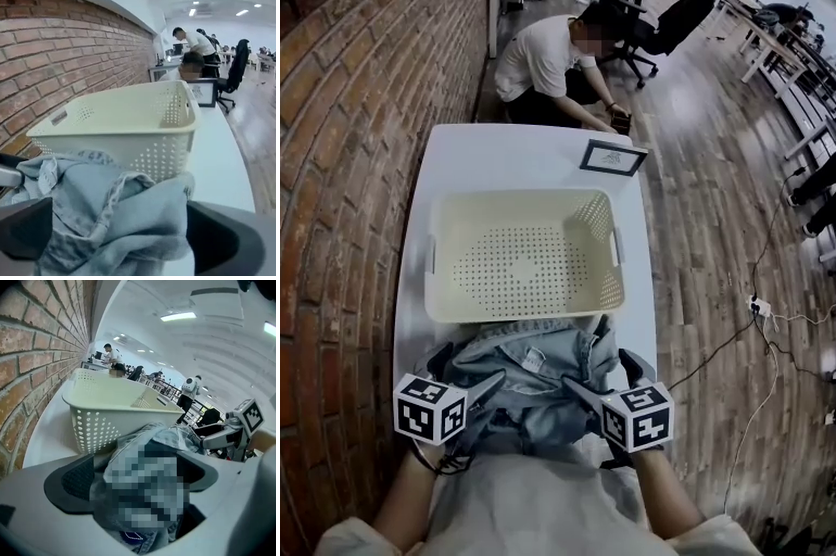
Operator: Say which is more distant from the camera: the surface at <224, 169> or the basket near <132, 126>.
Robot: basket near <132, 126>
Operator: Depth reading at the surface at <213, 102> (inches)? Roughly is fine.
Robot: 18
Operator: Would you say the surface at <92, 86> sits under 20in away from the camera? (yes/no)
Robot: no
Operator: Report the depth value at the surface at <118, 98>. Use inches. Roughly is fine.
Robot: 15
